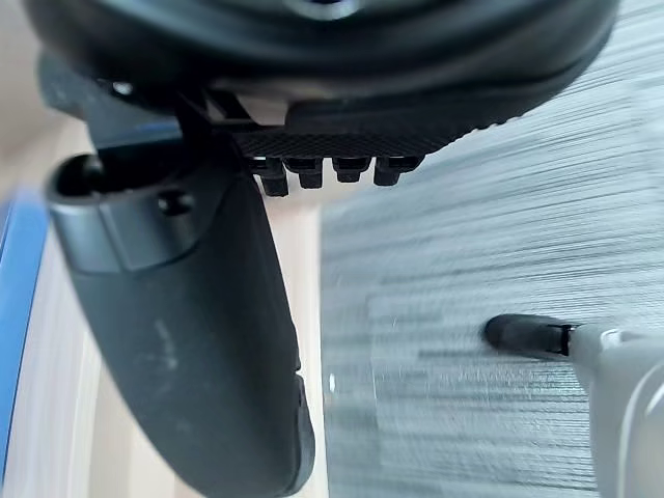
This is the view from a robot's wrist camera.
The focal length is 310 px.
Of the two, the point at (143, 410) and the point at (408, 192), the one nearest the camera is the point at (143, 410).
Of the two, the point at (57, 376) and the point at (380, 394), the one nearest the camera is the point at (57, 376).
The image puts the point at (639, 55) at a depth of 53.7 cm.
From where the picture was taken, the point at (568, 157) is about 55.3 cm away.
The camera sees the point at (549, 219) at a depth of 54.4 cm.
Between the point at (549, 219) and the point at (380, 394), the distance is 44.1 cm.
